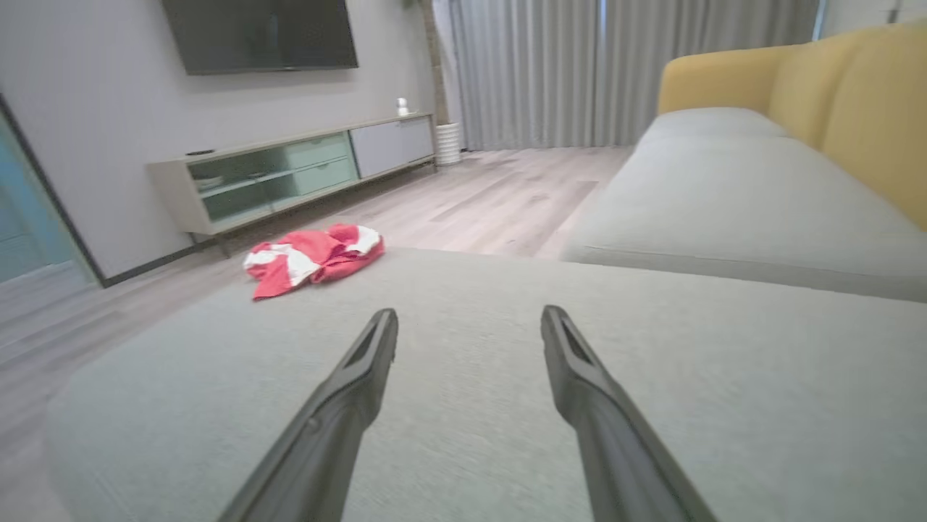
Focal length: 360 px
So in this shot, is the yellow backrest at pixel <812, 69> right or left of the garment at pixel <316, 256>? right
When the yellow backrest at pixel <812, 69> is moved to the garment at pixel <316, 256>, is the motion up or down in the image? down
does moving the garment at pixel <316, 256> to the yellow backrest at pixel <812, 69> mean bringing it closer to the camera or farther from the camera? farther
